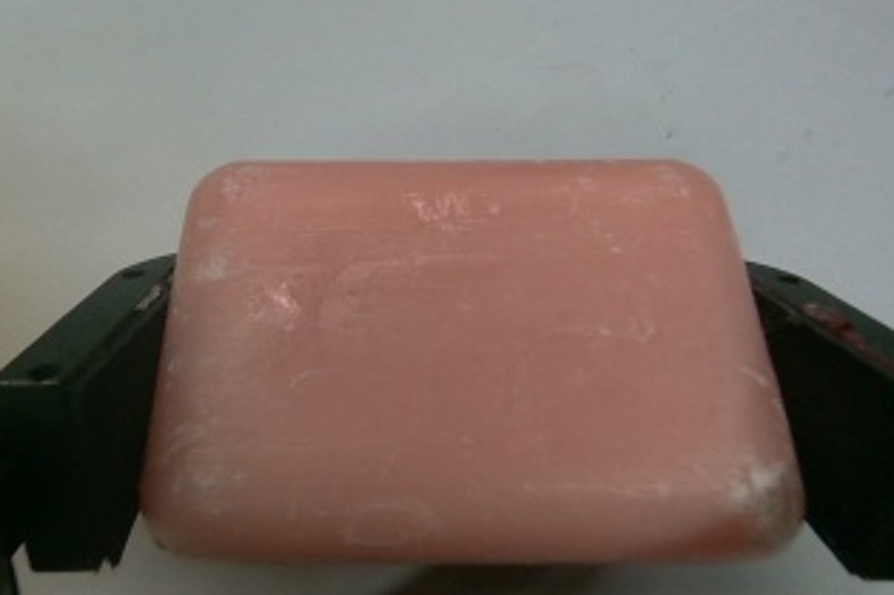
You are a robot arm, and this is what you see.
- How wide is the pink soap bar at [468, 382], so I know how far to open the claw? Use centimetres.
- 4.8 cm, roughly.
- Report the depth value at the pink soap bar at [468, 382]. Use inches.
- It's roughly 2.8 in from the lens.
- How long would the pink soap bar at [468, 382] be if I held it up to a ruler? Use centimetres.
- Maybe 7.2 cm.
